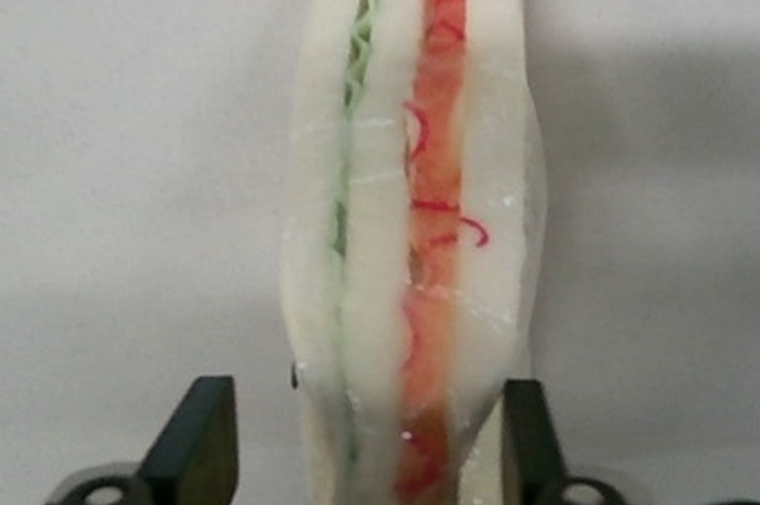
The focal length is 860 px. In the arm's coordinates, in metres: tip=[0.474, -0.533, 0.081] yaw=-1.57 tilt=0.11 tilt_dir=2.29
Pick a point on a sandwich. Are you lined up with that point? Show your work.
Sandwich: at (404, 306)
Where the gripper would land: (372, 417)
Error right in the picture ≈ 0.007 m
Error up in the picture ≈ 0.024 m
Picture right, in the arm's axes = (cos(yaw), sin(yaw)) = (cos(-1.57), sin(-1.57)) = (0.001, -1.000)
Picture up, in the arm's axes = (-sin(yaw), cos(yaw)) = (1.000, 0.001)
Move = error right · picture right + error up · picture up = 0.007 · (0.001, -1.000) + 0.024 · (1.000, 0.001) = (0.024, -0.007) m
Target = tip + move = (0.474, -0.533) + (0.024, -0.007) = (0.498, -0.540) m
Length of the move = √(0.024² + (-0.007)²) = 0.025 m
Lined up (within 0.02 m)? 0.025 ≥ 0.02, so no
